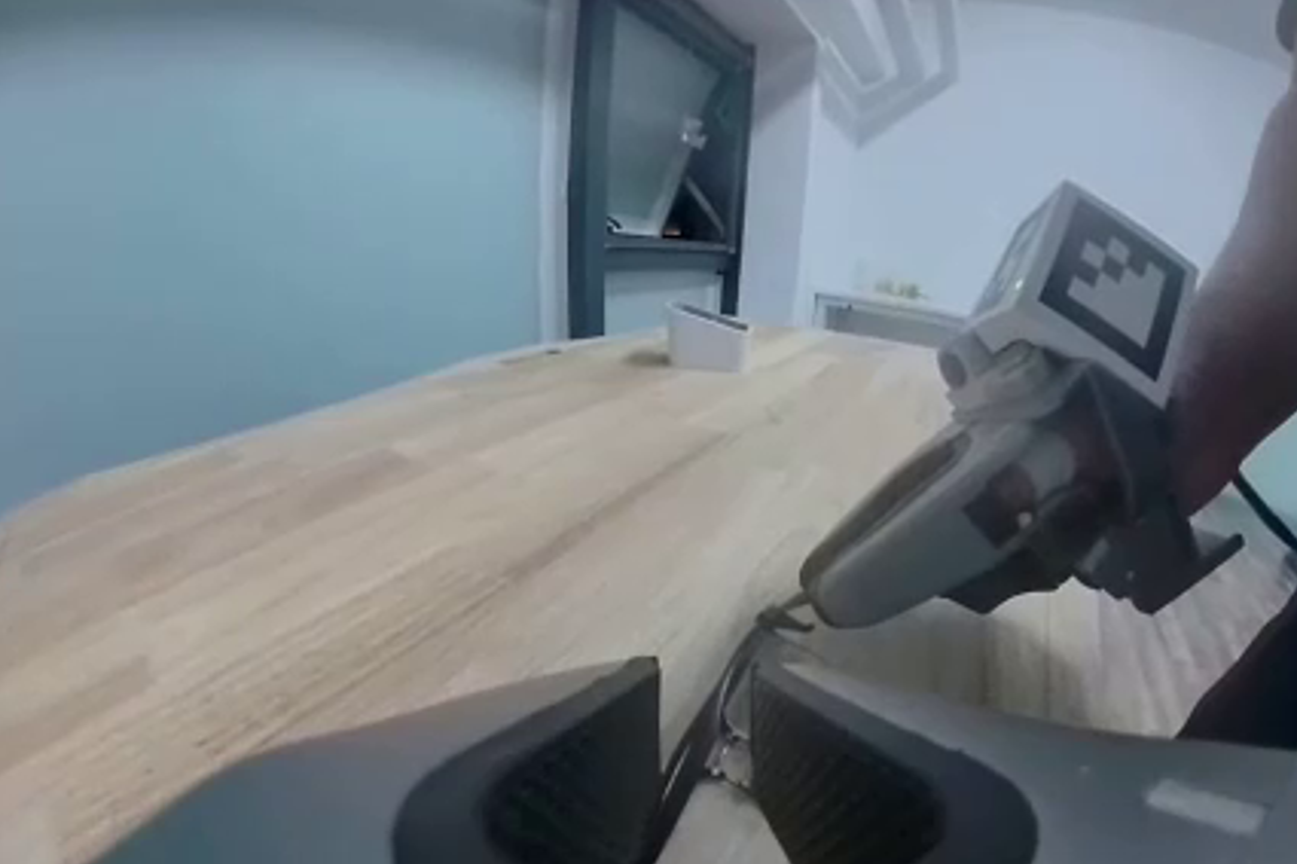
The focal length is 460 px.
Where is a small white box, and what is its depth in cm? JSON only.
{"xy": [709, 331], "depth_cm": 66.6}
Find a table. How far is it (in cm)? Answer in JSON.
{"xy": [334, 523], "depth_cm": 25.5}
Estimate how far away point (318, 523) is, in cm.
25.2
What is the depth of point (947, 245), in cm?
234.5
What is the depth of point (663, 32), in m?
1.321
